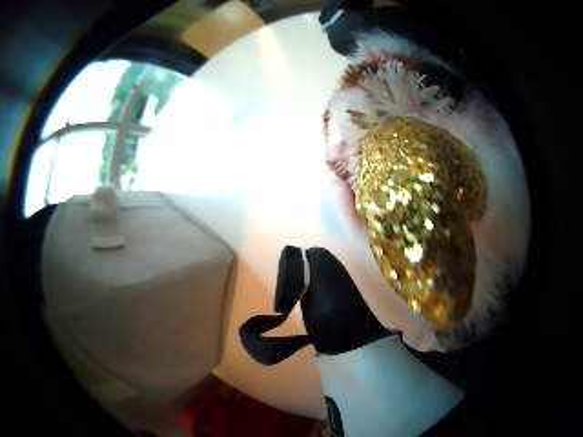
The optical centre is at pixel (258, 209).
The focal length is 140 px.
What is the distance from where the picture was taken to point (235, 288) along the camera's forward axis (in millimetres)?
117
